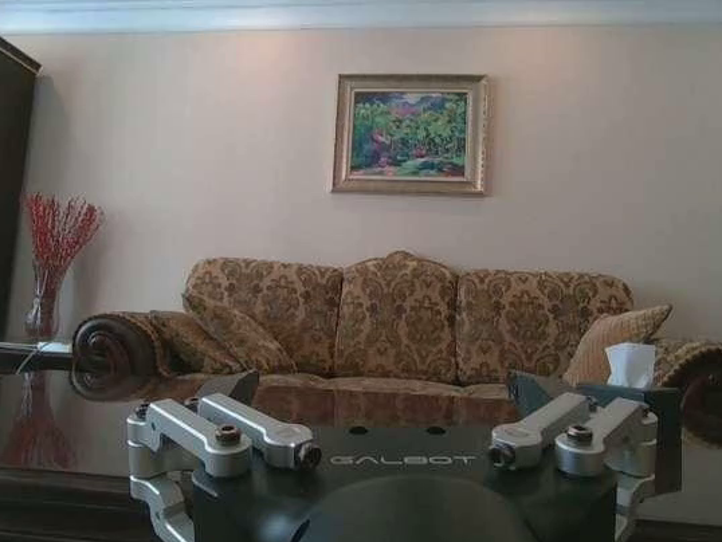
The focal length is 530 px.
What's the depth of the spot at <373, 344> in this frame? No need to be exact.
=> 2.28 metres, roughly.
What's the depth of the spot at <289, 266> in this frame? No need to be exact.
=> 2.45 metres, roughly.
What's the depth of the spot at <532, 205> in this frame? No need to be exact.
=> 2.61 metres, roughly.
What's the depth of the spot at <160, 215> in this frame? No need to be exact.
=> 2.81 metres, roughly.
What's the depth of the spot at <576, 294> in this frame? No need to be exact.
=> 2.24 metres, roughly.
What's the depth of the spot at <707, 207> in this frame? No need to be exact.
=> 2.51 metres, roughly.
